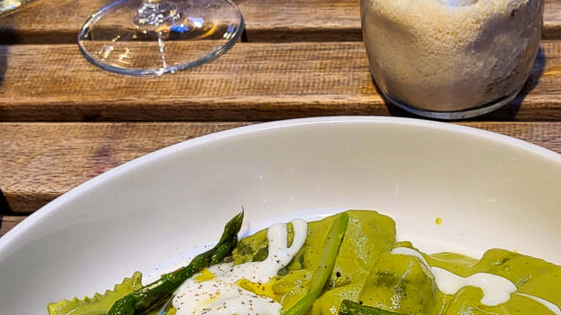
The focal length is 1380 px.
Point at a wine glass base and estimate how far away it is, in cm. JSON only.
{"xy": [159, 32], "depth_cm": 60.2}
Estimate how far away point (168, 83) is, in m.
0.573
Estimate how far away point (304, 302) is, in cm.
44.8
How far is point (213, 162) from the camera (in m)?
0.502
